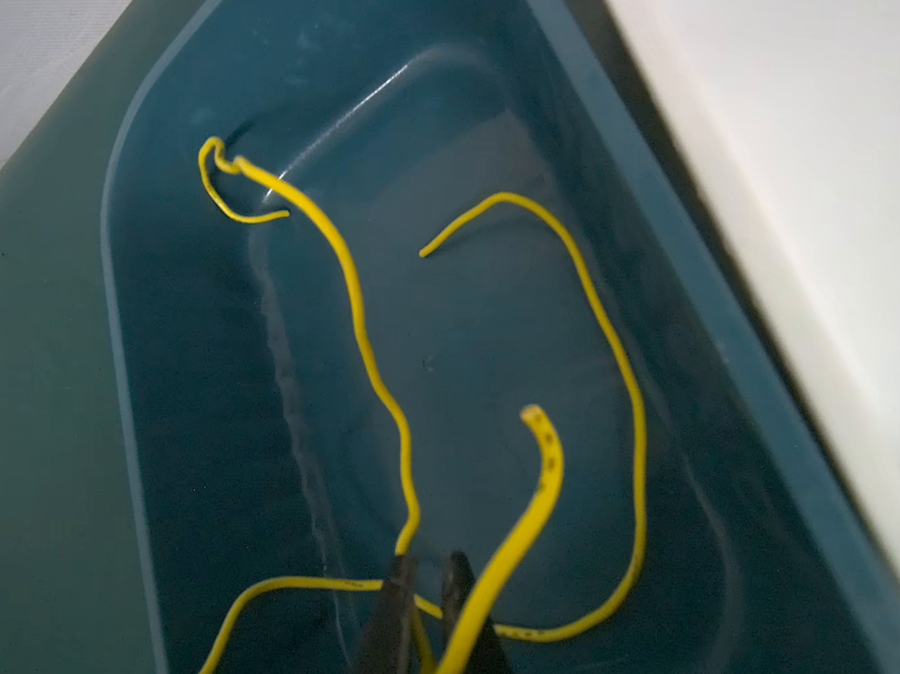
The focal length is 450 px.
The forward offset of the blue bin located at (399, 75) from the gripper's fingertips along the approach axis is 14.0 cm.
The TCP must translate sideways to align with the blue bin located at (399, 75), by 0.7 cm to the left.
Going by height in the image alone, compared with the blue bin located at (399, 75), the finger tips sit lower.
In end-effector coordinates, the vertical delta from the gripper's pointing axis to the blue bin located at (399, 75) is 9.3 cm up.
